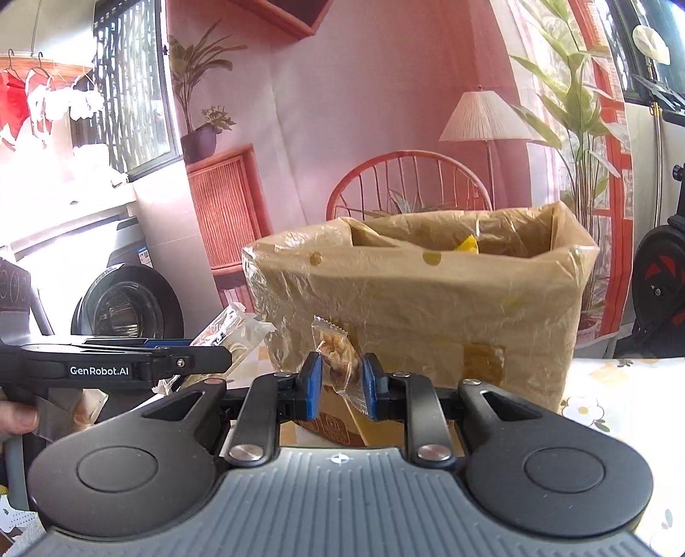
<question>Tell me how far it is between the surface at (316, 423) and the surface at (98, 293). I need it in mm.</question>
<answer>935 mm</answer>
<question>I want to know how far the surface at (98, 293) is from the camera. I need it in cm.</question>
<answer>About 84.0 cm.</answer>
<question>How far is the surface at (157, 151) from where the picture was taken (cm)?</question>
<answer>Close to 127.5 cm.</answer>
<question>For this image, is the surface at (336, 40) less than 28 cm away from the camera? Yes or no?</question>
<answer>no</answer>
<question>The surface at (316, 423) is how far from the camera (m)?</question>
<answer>I'd estimate 0.336 m.</answer>
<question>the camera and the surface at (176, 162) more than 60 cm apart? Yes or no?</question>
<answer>yes</answer>
